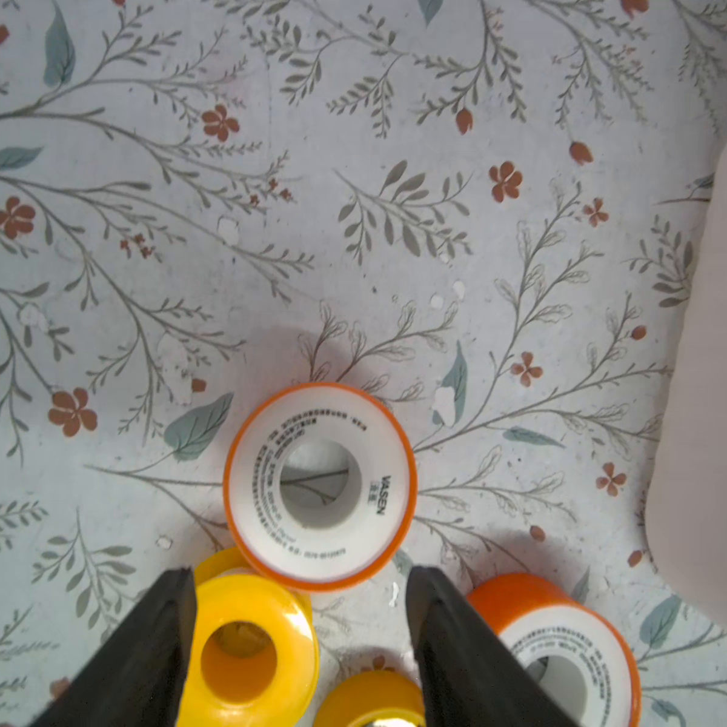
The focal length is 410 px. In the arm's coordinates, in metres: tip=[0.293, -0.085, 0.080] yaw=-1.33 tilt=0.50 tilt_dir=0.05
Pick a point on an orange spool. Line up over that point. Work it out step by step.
Orange spool: at (322, 486)
Spot straight below the gripper: (299, 512)
Offset right in the image ≈ 0.011 m
Offset up in the image ≈ 0.003 m
Image right, in the arm's axes = (cos(yaw), sin(yaw)) = (cos(-1.33), sin(-1.33)) = (0.238, -0.971)
Image up, in the arm's axes = (-sin(yaw), cos(yaw)) = (0.971, 0.238)
Move = offset right × image right + offset up × image up = 0.011 × (0.238, -0.971) + 0.003 × (0.971, 0.238) = (0.006, -0.010) m
New position = tip + move = (0.293, -0.085) + (0.006, -0.010) = (0.299, -0.095) m
Length of the move = √(0.006² + (-0.010)²) = 0.012 m
Lined up before moving (within 0.02 m)? 0.012 < 0.02, so yes
